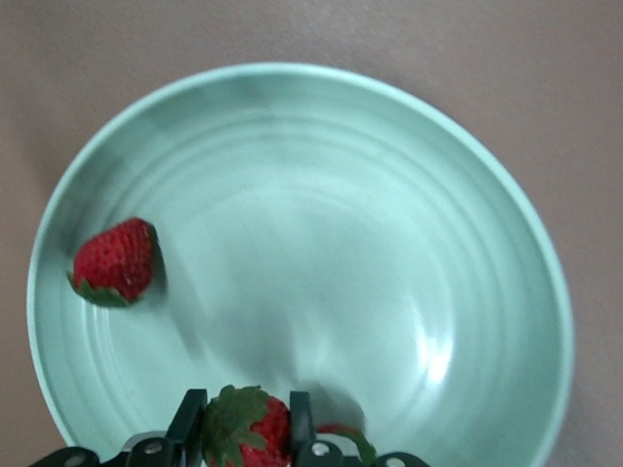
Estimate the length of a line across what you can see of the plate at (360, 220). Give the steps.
True span ≈ 18.9 cm
Edges: (36, 237), (572, 315)
Apparent span = sqrt((572 - 36)^2 + (315 - 237)^2) = 542 px
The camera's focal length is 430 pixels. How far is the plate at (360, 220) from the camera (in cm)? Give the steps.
Depth = focal length * true span / apparent span = 430 * 18.9 / 542 = 15.0 cm
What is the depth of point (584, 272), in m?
0.156
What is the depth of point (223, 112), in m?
0.153
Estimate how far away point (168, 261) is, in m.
0.183
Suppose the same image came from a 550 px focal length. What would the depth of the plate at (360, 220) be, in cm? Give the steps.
Depth = focal length * true span / apparent span = 550 * 18.9 / 542 = 19.2 cm
